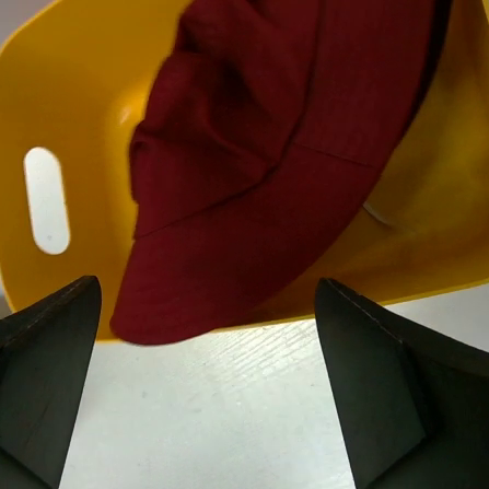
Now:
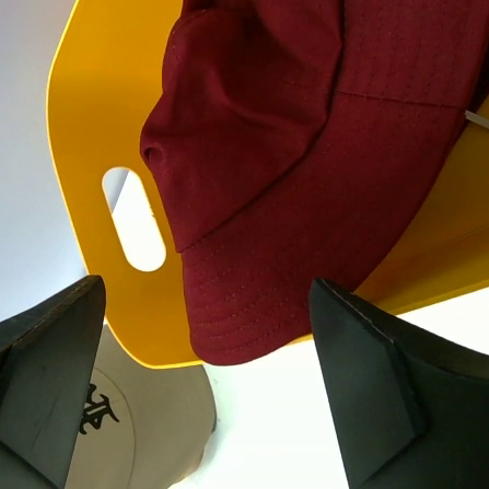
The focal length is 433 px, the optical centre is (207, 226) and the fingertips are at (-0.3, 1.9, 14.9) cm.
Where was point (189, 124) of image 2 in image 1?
[177, 134]
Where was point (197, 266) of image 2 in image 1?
[153, 251]
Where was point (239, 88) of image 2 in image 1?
[217, 119]
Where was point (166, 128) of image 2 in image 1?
[159, 131]
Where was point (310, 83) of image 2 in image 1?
[273, 132]
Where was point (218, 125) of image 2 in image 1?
[198, 142]
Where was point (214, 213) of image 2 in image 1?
[181, 209]
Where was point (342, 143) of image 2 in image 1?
[291, 181]
